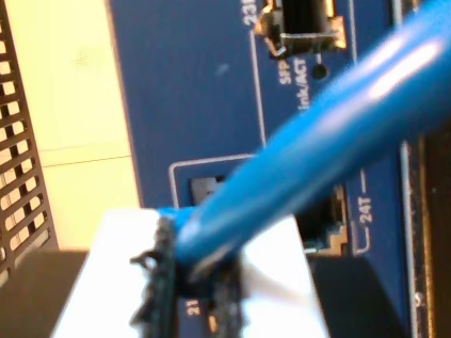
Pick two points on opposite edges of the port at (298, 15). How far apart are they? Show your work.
Physical span: about 1.2 cm
Edges: (260, 15), (341, 15)
Span in pixels = 341 - 260 = 81 px
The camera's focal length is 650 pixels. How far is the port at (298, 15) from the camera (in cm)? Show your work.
Distance = focal length * physical span / span in pixels = 650 * 1.2 / 81 = 9.6 cm
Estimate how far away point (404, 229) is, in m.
0.109
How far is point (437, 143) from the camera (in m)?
0.094
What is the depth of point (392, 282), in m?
0.112
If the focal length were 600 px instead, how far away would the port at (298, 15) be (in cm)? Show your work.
Distance = focal length * physical span / span in pixels = 600 * 1.2 / 81 = 8.9 cm
